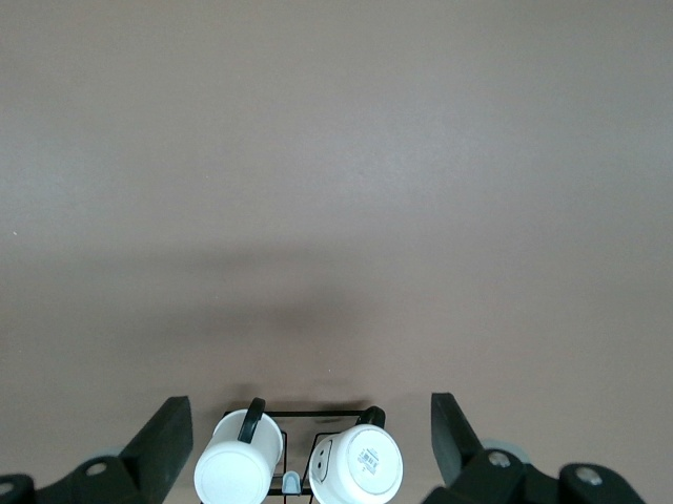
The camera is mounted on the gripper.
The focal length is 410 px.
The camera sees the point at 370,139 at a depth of 55.2 cm.
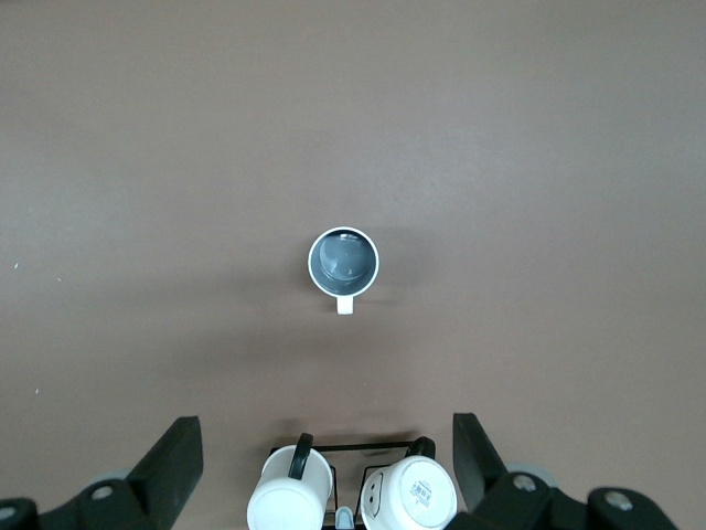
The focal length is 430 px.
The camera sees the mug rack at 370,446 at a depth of 62.1 cm.
